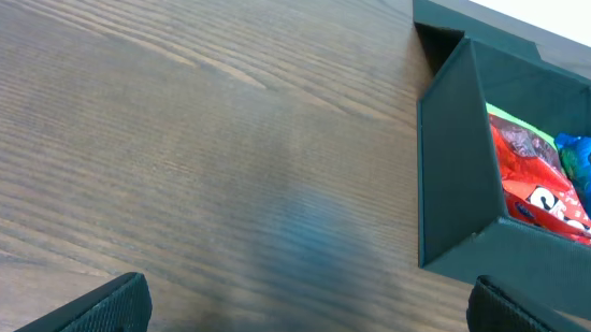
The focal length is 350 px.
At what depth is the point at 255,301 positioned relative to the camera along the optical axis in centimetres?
19.8

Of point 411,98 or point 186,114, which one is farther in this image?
point 411,98

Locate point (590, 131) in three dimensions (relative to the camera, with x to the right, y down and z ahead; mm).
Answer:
(285, -33, 324)

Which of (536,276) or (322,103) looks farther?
(322,103)

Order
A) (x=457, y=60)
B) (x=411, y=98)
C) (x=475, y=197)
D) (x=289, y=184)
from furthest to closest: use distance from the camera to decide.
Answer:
(x=411, y=98), (x=457, y=60), (x=289, y=184), (x=475, y=197)

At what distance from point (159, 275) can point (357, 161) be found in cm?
16.5

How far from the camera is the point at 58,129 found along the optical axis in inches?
9.06

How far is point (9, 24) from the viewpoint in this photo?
0.888 feet

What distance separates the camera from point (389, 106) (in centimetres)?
33.2

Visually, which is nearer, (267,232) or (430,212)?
(267,232)

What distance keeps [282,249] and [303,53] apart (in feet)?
0.681

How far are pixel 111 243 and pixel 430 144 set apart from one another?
243 millimetres

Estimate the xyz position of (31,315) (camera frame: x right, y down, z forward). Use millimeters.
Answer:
(-127, 72, 169)

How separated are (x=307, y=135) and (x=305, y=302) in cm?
13.0

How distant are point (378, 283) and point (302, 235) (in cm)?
5.8

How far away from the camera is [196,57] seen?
0.993 feet

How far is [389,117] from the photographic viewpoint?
0.323 meters

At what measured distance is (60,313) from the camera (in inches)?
2.75

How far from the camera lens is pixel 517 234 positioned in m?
0.183

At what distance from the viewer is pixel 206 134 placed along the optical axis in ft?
0.845

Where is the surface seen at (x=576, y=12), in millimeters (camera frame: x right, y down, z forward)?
(452, -247, 543)

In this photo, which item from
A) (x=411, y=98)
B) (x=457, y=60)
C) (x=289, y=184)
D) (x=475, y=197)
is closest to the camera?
(x=475, y=197)

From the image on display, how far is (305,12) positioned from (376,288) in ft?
1.002
